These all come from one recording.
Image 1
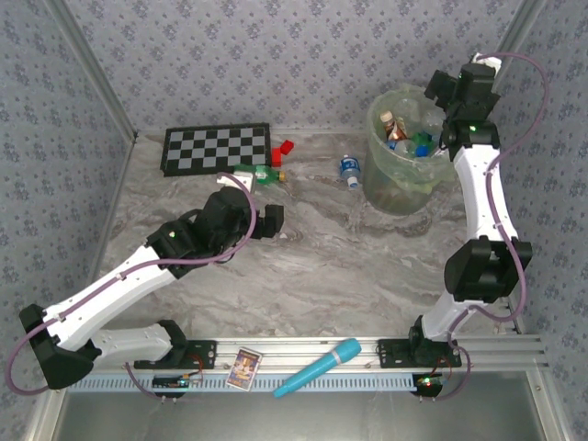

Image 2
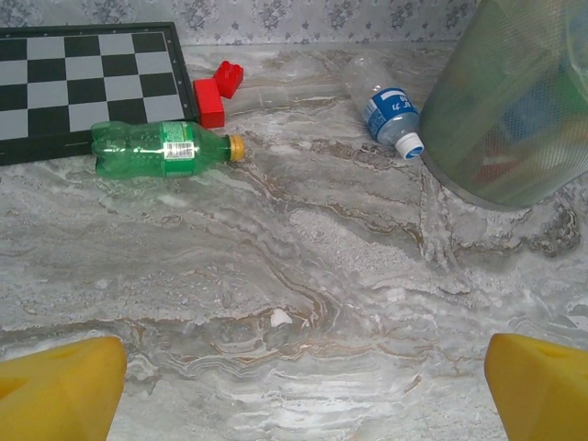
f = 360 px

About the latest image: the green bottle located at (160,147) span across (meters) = 0.059
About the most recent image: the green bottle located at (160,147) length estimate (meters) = 0.158
